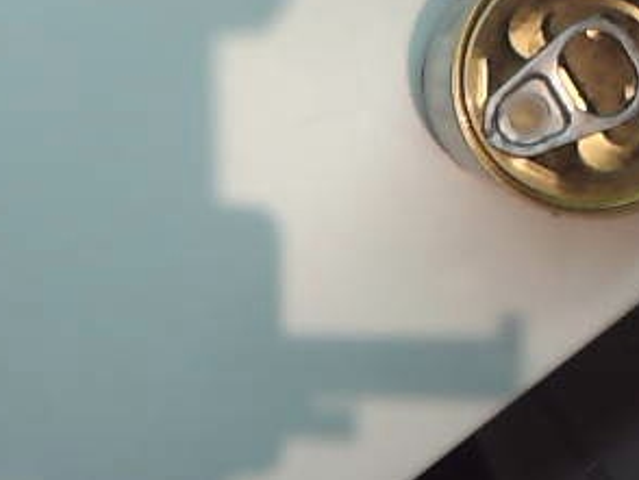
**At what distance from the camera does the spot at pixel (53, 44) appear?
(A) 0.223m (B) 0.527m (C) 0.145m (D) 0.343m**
A

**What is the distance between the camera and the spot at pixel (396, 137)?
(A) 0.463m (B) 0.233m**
B

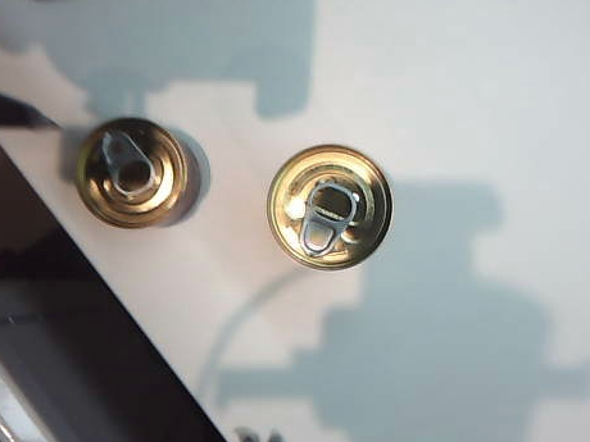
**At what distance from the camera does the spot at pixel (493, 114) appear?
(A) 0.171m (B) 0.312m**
B

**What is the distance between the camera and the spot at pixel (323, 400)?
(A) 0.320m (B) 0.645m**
A

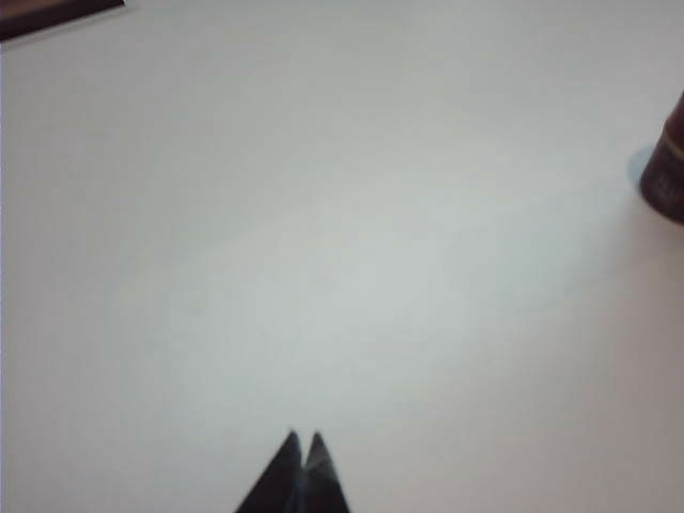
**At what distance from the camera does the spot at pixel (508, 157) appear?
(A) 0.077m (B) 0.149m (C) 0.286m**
C

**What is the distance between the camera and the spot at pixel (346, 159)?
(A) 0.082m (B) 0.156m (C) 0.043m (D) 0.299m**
D

